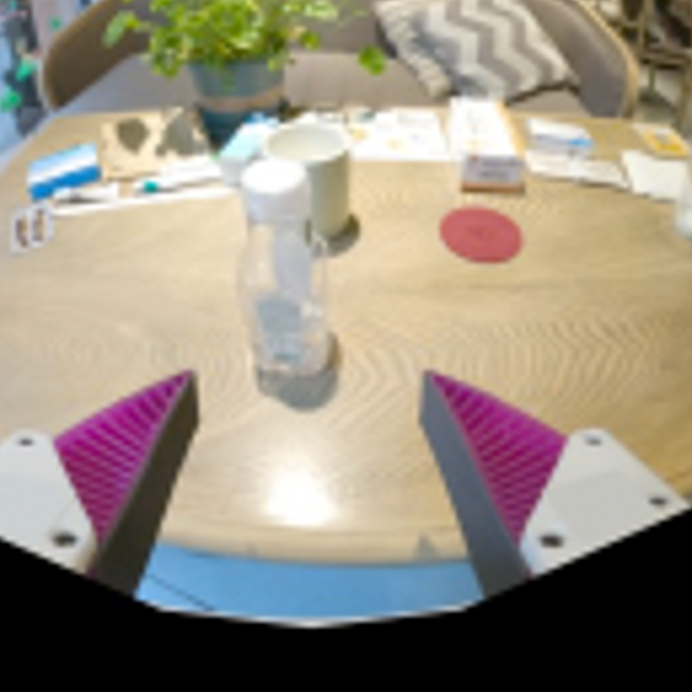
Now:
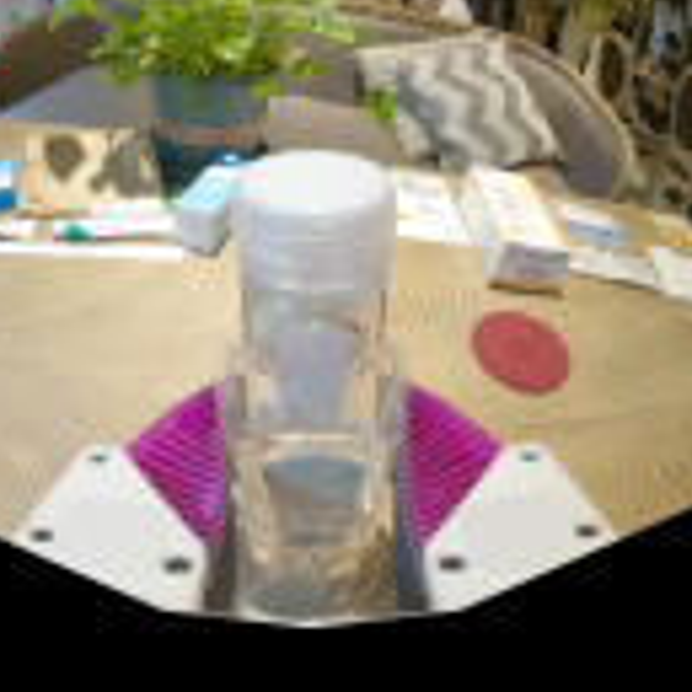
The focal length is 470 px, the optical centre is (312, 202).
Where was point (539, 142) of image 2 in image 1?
[550, 69]
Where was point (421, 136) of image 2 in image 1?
[439, 75]
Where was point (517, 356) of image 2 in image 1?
[475, 237]
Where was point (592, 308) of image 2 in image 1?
[553, 202]
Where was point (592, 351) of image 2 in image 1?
[546, 234]
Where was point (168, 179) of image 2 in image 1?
[214, 138]
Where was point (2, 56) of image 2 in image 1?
[53, 60]
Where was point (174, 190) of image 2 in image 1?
[219, 145]
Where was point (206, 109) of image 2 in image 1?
[235, 84]
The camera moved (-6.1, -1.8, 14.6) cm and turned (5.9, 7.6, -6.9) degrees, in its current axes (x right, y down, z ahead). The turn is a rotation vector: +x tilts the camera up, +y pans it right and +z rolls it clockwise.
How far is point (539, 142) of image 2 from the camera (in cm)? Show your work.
Match in image 1: (550, 69)
Lens distortion: too large to triangulate
Depth ≈ 120.7 cm
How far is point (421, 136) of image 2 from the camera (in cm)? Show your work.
Match in image 1: (439, 75)
Lens distortion: too large to triangulate
Depth ≈ 122.5 cm
